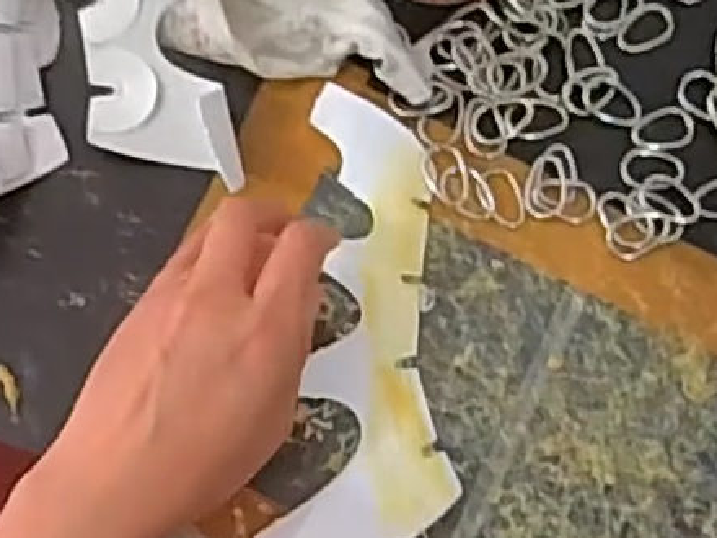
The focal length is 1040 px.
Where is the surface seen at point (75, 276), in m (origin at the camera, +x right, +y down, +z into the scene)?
(-0.123, 0.004, 0.465)

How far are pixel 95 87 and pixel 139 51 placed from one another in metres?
0.026

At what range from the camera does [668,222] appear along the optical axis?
1.539 ft

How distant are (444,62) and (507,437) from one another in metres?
0.174

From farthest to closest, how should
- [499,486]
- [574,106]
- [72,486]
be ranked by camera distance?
[574,106]
[499,486]
[72,486]

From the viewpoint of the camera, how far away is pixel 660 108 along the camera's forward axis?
1.594ft

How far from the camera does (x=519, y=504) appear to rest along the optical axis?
0.437 metres

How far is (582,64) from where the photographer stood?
0.490 metres

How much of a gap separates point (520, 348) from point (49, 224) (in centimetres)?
21.6

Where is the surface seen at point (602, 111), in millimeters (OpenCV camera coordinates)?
(114, -72, 486)

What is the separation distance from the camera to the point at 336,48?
477 mm

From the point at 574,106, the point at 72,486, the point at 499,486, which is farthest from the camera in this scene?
the point at 574,106

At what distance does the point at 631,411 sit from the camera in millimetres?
449

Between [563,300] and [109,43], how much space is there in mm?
231

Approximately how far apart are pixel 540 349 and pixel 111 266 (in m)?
0.193

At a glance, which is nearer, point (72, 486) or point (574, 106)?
point (72, 486)

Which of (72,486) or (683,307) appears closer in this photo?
(72,486)

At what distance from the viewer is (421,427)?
0.439 meters

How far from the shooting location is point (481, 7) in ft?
1.615

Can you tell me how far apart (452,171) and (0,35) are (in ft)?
0.670

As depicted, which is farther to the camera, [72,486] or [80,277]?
[80,277]

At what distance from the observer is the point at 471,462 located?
1.456 ft

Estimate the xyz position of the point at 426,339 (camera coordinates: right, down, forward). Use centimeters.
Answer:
(3.1, 3.2, 45.6)
